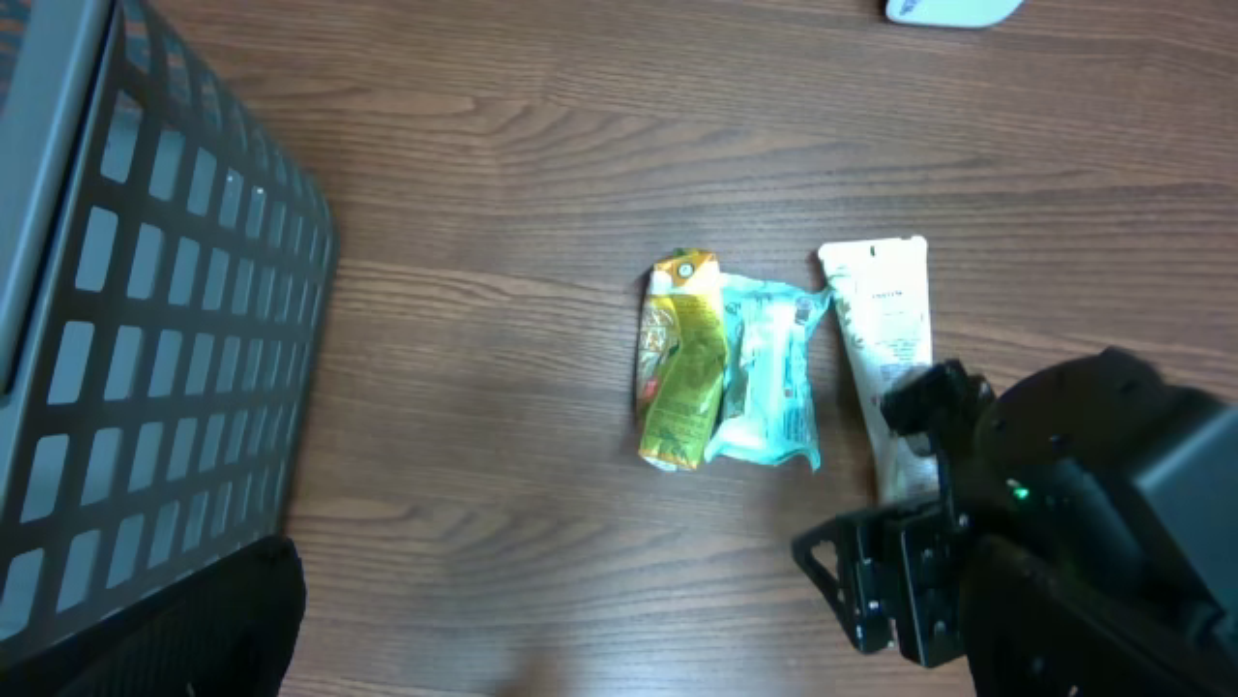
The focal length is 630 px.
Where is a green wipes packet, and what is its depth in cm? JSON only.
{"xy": [770, 312], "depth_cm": 40.2}
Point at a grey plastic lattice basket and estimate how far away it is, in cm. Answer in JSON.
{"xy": [169, 242], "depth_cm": 22.9}
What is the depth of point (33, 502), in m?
0.19
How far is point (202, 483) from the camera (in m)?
0.28
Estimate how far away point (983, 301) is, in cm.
44.5
